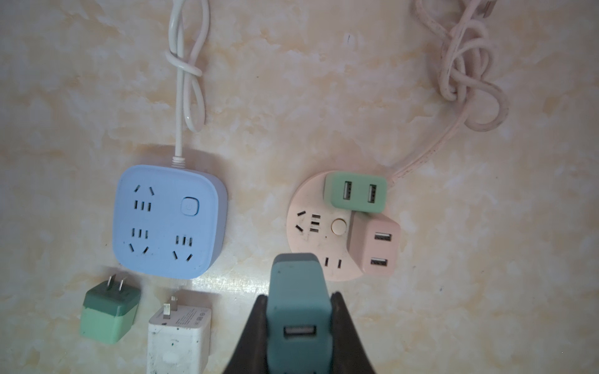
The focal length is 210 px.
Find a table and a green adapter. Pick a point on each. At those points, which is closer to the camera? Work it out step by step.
Table: pixel (323, 97), depth ≈ 21.9 cm
Green adapter: pixel (356, 193), depth ≈ 15.1 cm
Compare the depths: 15.1 < 21.9
Closer to the camera: green adapter
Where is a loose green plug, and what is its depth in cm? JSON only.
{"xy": [110, 312], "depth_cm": 20.6}
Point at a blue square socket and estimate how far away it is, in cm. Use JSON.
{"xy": [168, 223], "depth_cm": 19.6}
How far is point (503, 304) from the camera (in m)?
0.23
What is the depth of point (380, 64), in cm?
21.7
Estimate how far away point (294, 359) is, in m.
0.08
